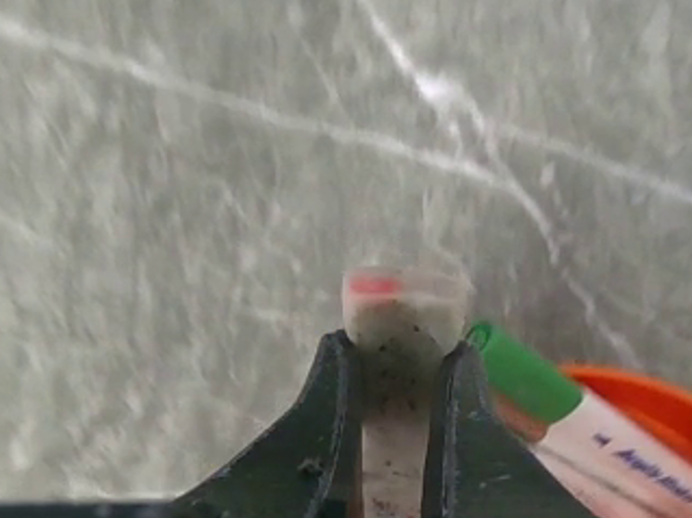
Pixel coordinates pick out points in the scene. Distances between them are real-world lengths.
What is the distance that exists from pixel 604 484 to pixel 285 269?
158mm

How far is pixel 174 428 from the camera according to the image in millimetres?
324

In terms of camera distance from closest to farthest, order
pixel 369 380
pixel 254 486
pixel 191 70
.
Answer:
1. pixel 254 486
2. pixel 369 380
3. pixel 191 70

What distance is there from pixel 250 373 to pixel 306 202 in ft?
0.22

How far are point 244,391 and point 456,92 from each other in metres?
0.14

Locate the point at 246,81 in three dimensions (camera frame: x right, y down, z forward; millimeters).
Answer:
(-39, -71, 346)

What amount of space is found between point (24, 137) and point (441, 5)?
0.18 m

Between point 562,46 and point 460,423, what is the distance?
248 mm

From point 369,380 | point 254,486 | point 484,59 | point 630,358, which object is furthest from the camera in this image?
point 484,59

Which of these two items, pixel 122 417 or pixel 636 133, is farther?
pixel 122 417

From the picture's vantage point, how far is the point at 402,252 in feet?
1.04

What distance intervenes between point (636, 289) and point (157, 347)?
0.18m

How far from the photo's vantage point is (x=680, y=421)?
0.20 meters

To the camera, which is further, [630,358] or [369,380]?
[630,358]

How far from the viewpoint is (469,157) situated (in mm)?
318

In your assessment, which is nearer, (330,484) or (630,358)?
(330,484)

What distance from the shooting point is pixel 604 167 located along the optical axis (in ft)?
1.00

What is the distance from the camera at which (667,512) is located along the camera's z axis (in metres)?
0.21

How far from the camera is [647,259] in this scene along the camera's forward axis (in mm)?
295

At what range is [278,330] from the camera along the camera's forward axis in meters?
0.32

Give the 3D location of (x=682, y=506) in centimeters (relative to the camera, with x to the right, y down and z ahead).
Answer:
(8.7, 6.4, 21.2)

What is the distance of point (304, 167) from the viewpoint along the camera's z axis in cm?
33.3

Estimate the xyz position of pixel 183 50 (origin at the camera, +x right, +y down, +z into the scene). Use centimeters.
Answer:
(-6.5, -8.5, 35.5)
